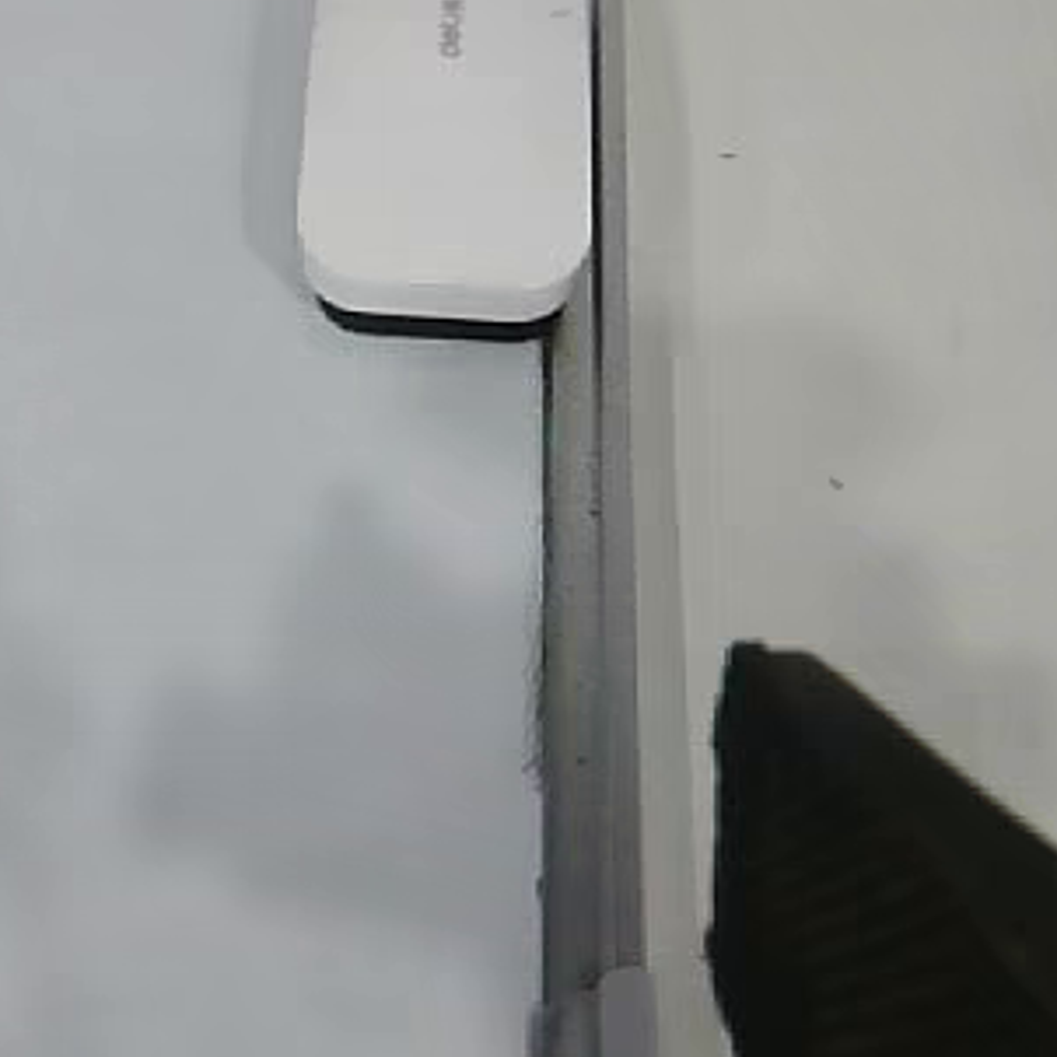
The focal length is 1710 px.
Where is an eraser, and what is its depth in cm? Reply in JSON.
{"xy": [446, 85], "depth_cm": 37.3}
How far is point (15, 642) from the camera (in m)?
0.325
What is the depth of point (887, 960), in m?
0.092
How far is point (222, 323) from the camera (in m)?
0.368
